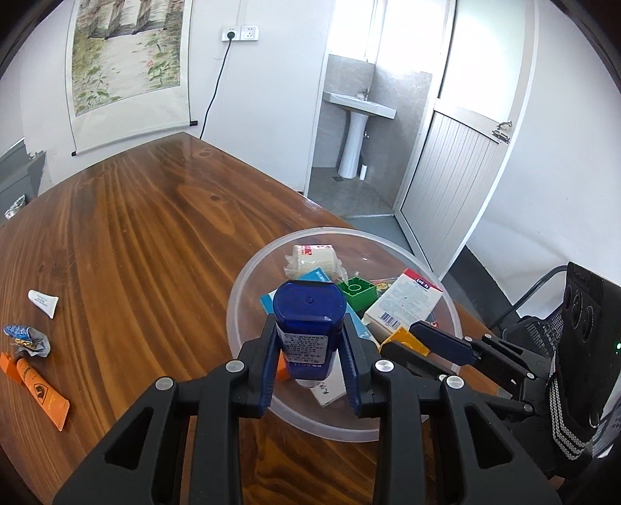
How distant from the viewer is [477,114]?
0.787 meters

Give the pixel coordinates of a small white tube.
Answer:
(43,303)

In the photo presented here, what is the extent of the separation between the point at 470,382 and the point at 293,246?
9.94 inches

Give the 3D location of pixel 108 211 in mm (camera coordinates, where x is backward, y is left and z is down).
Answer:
(-312, 355, -87)

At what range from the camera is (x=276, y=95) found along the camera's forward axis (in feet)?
3.222

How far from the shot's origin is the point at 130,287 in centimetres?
22.1

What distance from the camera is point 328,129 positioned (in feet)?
6.586

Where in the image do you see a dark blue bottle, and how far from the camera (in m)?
(308,330), 0.089 m

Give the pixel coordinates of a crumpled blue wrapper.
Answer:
(26, 338)

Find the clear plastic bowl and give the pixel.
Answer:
(248, 280)

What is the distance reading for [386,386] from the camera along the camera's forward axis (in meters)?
0.069

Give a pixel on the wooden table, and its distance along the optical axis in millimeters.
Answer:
(135,241), 272 millimeters

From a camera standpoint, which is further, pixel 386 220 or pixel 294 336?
pixel 386 220

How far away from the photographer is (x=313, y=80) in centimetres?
97.1

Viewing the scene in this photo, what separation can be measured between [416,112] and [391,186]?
68.1 cm

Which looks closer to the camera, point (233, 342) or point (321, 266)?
point (233, 342)

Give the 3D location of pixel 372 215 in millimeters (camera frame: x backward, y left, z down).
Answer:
(-1786, -508, -347)

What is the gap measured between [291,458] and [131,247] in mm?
311

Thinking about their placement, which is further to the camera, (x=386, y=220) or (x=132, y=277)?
(x=386, y=220)

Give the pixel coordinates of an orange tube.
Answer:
[40, 390]

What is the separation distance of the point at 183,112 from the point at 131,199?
86.8 centimetres

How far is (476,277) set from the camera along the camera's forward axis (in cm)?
121.4

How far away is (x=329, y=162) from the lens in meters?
2.272
